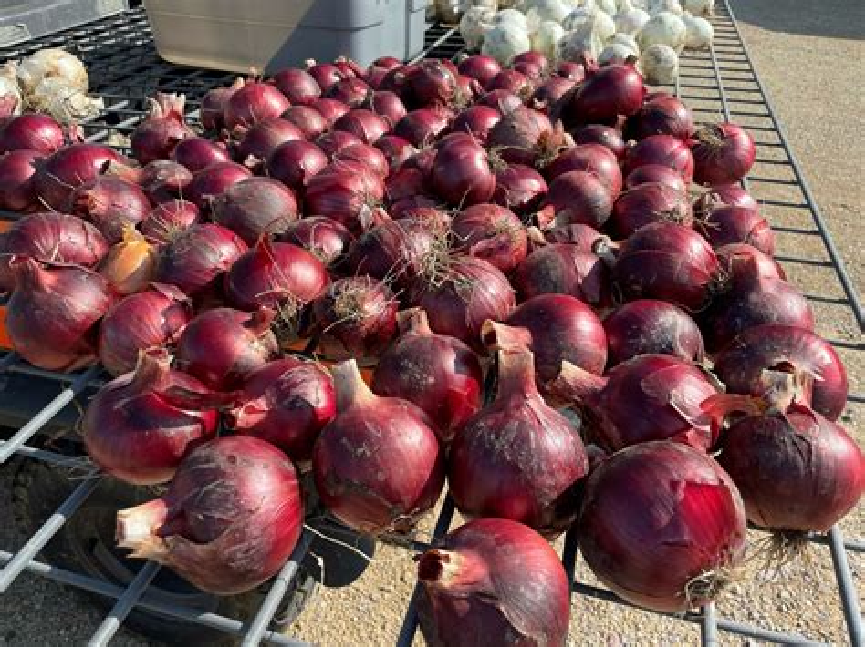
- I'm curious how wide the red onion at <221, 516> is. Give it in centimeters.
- ~8.2 centimeters.
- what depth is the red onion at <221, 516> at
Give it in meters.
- ~0.601 meters.
